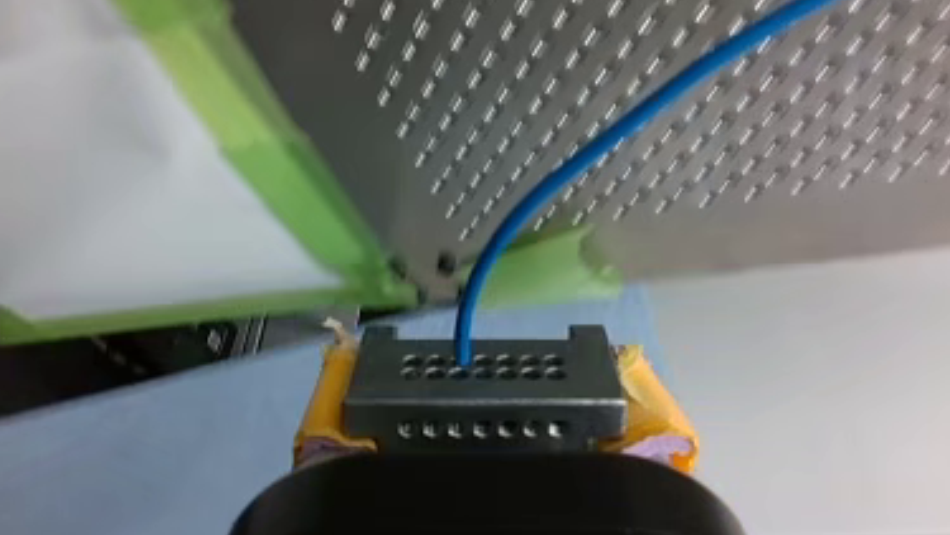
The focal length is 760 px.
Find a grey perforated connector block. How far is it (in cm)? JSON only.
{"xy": [535, 399], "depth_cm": 10.8}
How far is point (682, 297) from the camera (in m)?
0.510
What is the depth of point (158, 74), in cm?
31.8
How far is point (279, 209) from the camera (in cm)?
38.9
